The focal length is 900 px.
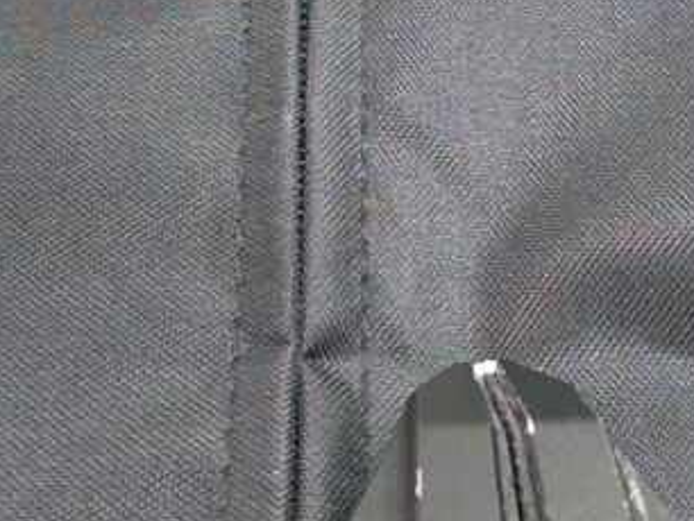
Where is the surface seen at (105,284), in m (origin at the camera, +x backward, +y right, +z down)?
(-0.107, -0.028, 0.003)

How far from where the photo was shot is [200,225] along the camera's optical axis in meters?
0.108

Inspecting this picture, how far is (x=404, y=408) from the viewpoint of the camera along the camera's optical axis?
88 millimetres

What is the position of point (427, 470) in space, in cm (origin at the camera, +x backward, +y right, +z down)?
(-7.5, 0.7, 1.8)

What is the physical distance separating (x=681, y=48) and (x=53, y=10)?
8.8cm

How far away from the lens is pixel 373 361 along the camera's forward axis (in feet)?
0.317

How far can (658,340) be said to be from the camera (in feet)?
0.349

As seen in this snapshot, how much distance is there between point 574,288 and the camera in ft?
0.349

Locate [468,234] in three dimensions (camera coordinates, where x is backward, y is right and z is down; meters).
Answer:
(-0.107, 0.015, -0.003)

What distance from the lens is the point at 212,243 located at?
0.107 m

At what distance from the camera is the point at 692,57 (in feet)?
0.381

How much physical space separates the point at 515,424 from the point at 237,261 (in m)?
0.040

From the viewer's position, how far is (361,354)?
0.319 feet

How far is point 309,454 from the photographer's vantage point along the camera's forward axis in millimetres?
91

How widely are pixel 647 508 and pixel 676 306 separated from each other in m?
0.042

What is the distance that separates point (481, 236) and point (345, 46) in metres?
0.032

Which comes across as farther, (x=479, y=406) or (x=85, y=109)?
(x=85, y=109)

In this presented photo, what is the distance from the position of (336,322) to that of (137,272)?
0.083ft
